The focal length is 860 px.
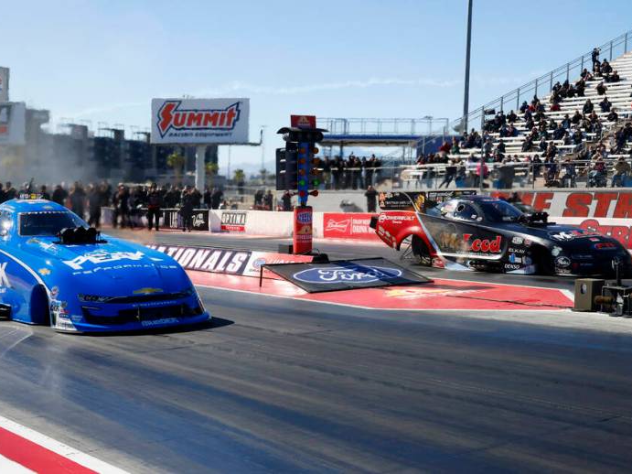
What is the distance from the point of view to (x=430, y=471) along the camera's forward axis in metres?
5.28

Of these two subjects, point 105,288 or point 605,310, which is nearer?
point 105,288

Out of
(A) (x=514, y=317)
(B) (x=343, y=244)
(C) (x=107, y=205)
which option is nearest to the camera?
(A) (x=514, y=317)

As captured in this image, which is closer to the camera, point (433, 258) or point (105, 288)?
point (105, 288)

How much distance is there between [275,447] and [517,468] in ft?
5.25

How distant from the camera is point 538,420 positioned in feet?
21.1

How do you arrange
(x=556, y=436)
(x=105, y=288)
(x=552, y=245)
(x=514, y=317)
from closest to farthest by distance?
1. (x=556, y=436)
2. (x=105, y=288)
3. (x=514, y=317)
4. (x=552, y=245)

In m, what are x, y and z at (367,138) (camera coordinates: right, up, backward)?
(3.75, 7.19, -62.55)

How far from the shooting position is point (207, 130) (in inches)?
2145

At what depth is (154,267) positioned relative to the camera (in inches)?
411

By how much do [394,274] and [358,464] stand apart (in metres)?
10.9

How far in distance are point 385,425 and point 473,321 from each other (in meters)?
5.60

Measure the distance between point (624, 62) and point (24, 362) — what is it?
126 feet

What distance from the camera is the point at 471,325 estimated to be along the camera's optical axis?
11284mm

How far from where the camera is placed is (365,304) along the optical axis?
13459 millimetres

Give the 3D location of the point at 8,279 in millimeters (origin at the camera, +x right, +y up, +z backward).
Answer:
(-3896, -539, -10854)

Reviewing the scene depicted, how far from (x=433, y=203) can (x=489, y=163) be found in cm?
1396

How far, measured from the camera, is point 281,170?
18.6 metres

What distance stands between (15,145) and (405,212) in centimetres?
6463

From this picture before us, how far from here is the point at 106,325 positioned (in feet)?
32.7

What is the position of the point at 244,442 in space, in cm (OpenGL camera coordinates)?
(-49, -142, -590)

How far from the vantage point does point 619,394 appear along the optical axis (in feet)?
23.8

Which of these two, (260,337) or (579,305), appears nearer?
(260,337)
